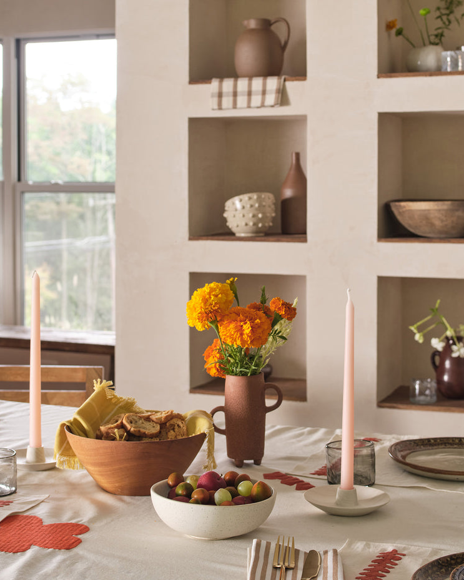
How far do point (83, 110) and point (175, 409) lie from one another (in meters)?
1.72

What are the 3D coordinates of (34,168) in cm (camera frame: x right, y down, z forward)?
(-97, -60, 414)

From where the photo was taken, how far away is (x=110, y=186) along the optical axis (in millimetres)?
3977

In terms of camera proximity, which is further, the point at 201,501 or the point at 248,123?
the point at 248,123

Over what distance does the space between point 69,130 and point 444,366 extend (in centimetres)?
220

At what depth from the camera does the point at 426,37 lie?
3028 mm

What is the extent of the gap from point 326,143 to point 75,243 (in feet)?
5.51

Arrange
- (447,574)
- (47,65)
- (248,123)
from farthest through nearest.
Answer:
(47,65) → (248,123) → (447,574)

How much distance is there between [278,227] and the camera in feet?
10.6

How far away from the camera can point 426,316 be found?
3.11 metres

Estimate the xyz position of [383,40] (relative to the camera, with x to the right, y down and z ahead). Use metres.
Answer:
(0.50, -0.83, 2.83)

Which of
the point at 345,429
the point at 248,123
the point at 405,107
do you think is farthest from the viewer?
the point at 248,123

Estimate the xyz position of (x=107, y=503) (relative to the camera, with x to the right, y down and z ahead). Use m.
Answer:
(-0.20, 0.34, 1.33)

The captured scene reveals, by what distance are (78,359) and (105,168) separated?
1.01m

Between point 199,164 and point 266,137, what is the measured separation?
1.11ft

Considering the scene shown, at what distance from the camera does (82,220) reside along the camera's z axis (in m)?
4.07

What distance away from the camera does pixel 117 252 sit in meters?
3.09

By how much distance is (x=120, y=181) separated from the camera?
308 centimetres

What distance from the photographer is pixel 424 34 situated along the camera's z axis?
3029 millimetres

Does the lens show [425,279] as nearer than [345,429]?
No

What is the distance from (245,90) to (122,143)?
500mm

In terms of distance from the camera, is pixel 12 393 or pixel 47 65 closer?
pixel 12 393

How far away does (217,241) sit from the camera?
295 cm
